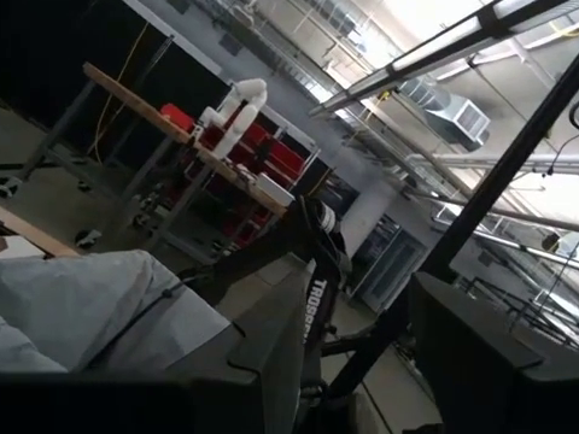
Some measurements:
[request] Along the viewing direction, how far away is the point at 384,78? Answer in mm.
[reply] 3402 mm
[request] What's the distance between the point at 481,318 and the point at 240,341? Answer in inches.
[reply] 1.8 in
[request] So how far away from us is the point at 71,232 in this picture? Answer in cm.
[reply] 272.0 cm
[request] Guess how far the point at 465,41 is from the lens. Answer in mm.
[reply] 2116 mm
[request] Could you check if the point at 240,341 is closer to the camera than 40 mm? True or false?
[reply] false
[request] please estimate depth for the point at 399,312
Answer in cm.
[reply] 77.0 cm
